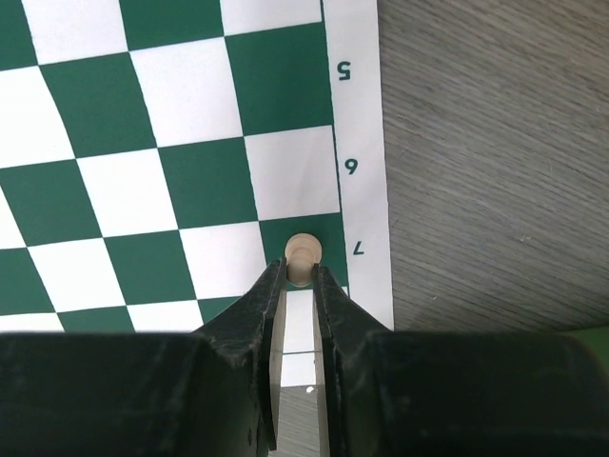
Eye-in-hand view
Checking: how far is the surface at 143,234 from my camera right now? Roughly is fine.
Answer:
17 centimetres
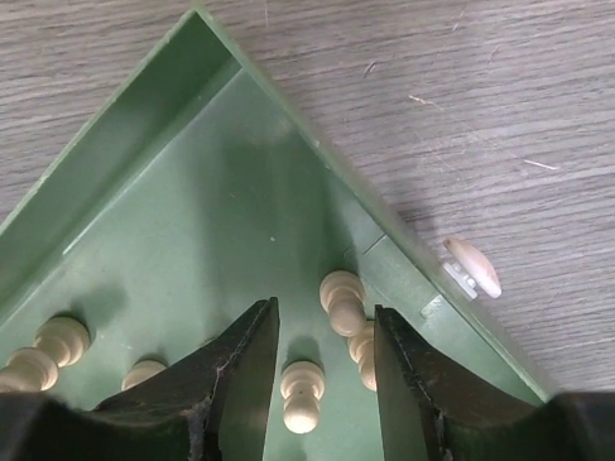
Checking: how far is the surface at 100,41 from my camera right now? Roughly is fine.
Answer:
16 centimetres
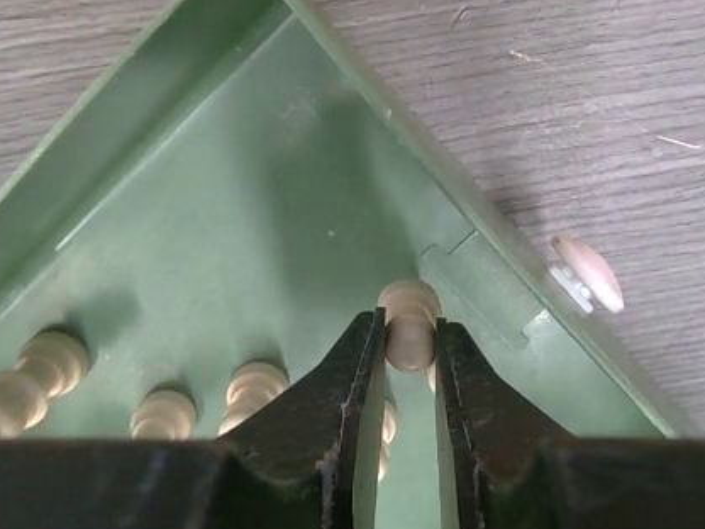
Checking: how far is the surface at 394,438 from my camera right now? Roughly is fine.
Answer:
19 centimetres
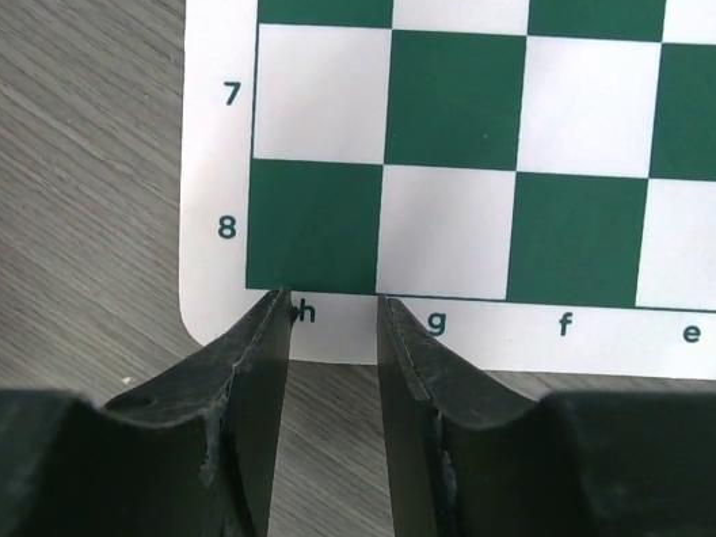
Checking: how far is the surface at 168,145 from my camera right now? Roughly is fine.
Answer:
15 centimetres
